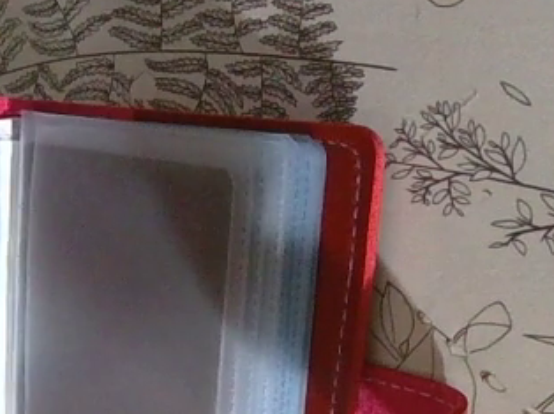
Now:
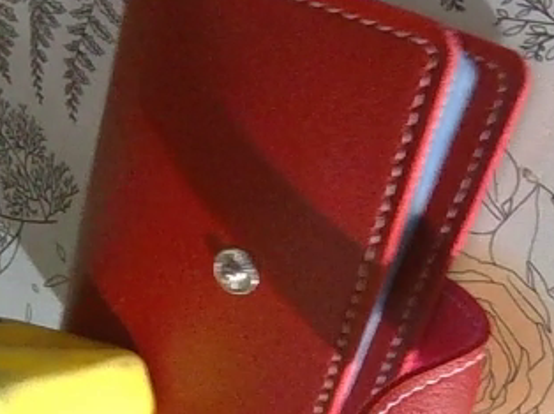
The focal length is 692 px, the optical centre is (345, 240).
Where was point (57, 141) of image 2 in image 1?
out of view
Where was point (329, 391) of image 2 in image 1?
out of view
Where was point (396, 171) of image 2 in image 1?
moved
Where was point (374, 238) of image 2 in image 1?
moved
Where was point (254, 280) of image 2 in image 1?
moved
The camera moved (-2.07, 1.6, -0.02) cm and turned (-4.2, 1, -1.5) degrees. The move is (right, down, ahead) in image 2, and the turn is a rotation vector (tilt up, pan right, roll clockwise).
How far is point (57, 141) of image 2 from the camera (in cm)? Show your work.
Match in image 1: out of view, so can't triangulate
Depth by eye ≈ 17.2 cm
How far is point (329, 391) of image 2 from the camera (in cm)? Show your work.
Match in image 1: out of view, so can't triangulate
Depth by eye ≈ 12.1 cm
